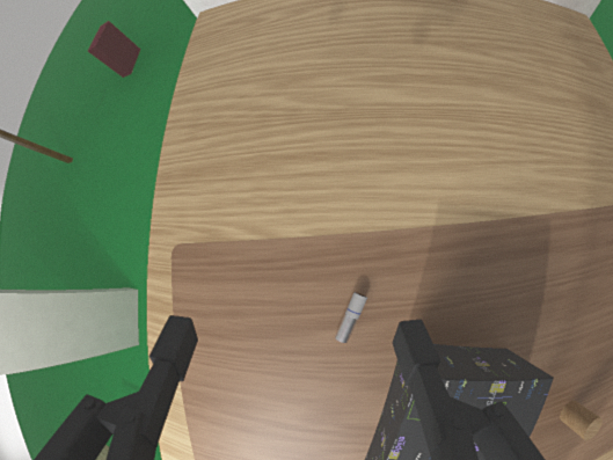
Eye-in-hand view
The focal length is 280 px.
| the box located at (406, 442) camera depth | 157 millimeters |
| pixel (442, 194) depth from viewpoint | 263 millimeters |
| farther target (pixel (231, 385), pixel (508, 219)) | pixel (231, 385) |
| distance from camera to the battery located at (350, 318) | 256 millimeters |
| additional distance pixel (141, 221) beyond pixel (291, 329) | 1096 millimeters |
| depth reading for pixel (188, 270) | 314 millimeters |
